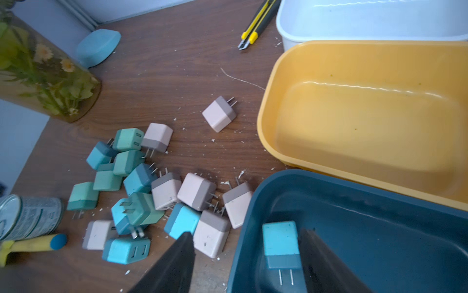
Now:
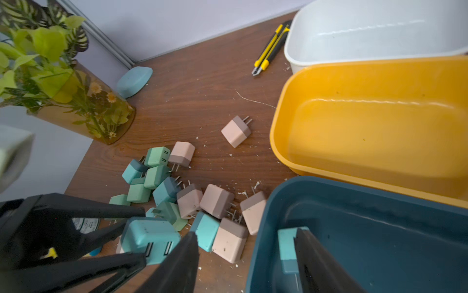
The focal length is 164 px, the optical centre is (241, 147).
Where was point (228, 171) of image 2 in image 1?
[210, 158]
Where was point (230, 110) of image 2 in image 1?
[213, 89]
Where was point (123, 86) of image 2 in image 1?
[84, 52]
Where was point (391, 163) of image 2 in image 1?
[380, 154]
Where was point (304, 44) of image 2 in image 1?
[298, 16]
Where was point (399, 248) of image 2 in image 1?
[382, 241]
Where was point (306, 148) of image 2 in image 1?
[295, 135]
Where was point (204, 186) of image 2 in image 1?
[182, 175]
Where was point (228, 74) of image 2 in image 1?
[211, 46]
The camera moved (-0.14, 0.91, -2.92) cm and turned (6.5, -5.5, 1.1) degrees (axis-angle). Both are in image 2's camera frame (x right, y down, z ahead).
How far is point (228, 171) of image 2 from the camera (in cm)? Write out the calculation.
In image 1: (210, 158)
Lens distortion: small
With the camera's turn undone = (210, 158) rotated by (-6.5, 5.5, -1.1) degrees = (226, 177)
Shift in y = 177 - 171 = 6 px, too small to triangulate
Estimated depth ≈ 33.2 cm
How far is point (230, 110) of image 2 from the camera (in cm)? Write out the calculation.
In image 1: (213, 89)
Lens distortion: small
With the camera's turn undone = (213, 89) rotated by (-6.5, 5.5, -1.1) degrees = (229, 110)
Shift in x = 229 - 230 = -1 px, too small to triangulate
Estimated depth ≈ 41.2 cm
